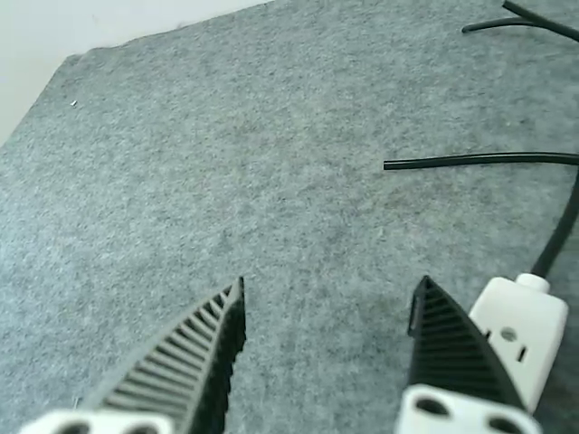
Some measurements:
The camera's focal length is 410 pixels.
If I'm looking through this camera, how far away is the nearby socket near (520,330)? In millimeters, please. About 148 mm.
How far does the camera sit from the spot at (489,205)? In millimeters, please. I'd say 200 mm.
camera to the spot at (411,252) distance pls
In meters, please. 0.201 m, roughly.
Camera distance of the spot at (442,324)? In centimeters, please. That's 10.2 cm.
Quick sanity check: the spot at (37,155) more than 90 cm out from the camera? No.
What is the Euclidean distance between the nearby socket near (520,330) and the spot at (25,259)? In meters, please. About 0.321 m apart.
